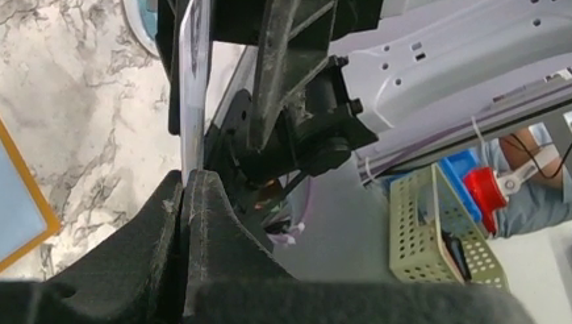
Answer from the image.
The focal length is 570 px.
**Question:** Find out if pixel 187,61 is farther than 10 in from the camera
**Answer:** no

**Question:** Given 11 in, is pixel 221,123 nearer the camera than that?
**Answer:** no

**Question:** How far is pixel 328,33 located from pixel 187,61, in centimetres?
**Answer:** 8.4 cm

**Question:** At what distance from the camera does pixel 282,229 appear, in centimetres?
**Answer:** 61.1 cm

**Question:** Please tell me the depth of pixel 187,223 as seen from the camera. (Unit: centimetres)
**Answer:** 10.6 cm

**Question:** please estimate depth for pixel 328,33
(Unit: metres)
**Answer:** 0.223 m

